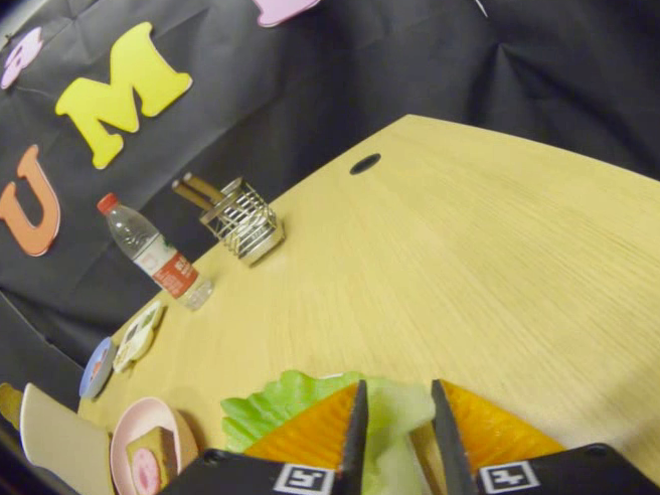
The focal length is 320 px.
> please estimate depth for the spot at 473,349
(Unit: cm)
15.8cm
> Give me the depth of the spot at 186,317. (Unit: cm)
48.7cm
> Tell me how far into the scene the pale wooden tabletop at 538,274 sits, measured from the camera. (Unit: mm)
165mm
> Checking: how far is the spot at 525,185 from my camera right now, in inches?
9.2in
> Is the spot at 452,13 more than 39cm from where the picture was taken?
yes
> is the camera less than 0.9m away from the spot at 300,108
yes
